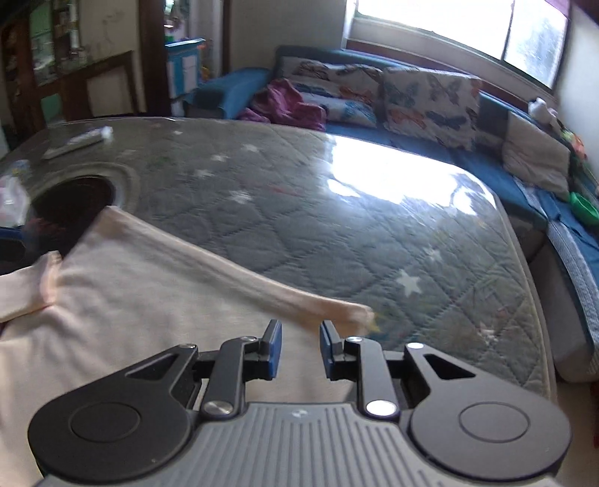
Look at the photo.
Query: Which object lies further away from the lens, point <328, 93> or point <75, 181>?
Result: Point <328, 93>.
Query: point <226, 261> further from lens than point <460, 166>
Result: No.
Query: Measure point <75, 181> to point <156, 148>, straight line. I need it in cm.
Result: About 15 cm.
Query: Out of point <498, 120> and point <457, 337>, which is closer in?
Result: Point <457, 337>.
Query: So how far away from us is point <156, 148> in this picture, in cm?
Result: About 38 cm.
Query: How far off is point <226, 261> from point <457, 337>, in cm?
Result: About 20 cm.
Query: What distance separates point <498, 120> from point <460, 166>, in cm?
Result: About 65 cm.
